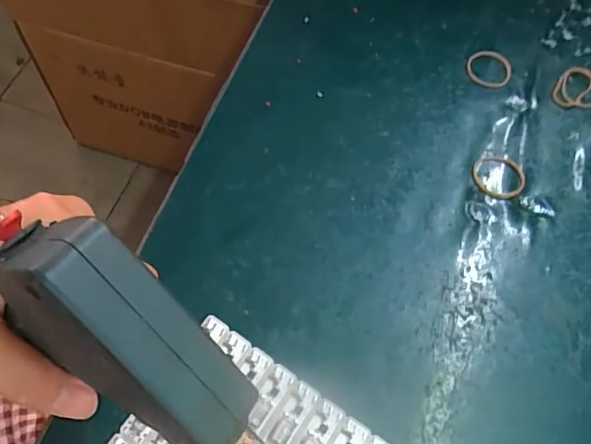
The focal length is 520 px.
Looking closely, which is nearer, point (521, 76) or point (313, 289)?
point (313, 289)

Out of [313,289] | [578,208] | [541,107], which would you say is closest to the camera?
[313,289]

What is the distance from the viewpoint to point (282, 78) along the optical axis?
1.192 feet

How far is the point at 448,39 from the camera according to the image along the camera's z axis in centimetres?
38.6

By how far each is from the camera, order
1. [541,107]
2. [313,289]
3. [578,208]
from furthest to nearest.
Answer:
1. [541,107]
2. [578,208]
3. [313,289]

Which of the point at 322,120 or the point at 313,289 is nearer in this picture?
the point at 313,289

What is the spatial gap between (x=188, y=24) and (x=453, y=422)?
655mm

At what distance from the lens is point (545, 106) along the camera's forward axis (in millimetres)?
365

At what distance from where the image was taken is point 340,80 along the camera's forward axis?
1.179ft

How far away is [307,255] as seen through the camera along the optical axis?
11.94 inches

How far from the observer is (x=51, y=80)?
0.98m

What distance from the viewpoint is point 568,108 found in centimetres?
36.4

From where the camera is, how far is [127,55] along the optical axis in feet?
2.78

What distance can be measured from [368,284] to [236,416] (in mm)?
155

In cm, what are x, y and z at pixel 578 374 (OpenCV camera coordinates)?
(14.8, 8.0, 28.6)

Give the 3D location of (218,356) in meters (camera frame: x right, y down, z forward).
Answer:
(-0.024, 0.042, 0.159)

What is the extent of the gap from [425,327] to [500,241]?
0.240ft

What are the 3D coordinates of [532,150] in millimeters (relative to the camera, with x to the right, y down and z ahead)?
(151, -46, 347)

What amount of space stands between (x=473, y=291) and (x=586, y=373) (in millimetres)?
69

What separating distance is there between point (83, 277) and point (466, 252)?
0.768 feet

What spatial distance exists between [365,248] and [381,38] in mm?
163

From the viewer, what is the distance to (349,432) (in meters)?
0.26

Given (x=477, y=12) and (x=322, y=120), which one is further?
(x=477, y=12)
